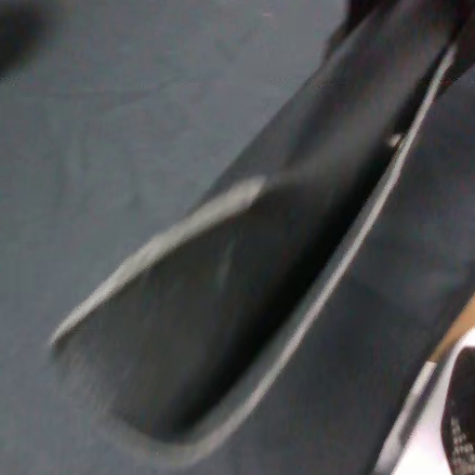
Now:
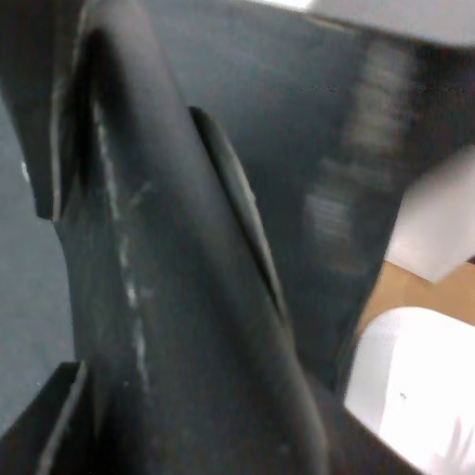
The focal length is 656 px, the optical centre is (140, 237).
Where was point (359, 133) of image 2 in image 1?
out of view
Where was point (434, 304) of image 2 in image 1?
out of view
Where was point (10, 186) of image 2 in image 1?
[172, 124]
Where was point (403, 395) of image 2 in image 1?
out of view
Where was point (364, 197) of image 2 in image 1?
out of view
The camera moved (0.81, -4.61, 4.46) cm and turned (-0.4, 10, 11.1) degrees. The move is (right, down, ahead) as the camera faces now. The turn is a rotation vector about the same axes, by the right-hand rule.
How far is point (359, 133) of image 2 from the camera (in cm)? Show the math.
Same point in image 1: out of view, so can't triangulate
Depth by eye ≈ 45.1 cm
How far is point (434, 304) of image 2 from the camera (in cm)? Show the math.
Same point in image 1: out of view, so can't triangulate
Depth by eye ≈ 66.1 cm
